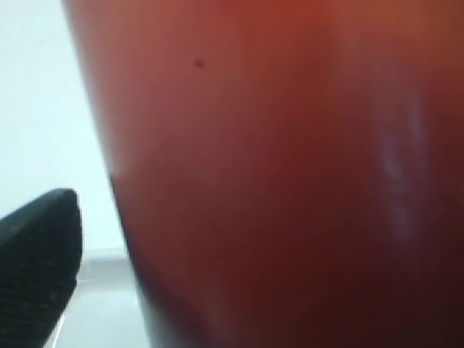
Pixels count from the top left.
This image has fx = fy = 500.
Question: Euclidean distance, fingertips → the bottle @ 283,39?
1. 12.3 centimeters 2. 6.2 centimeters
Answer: 2.

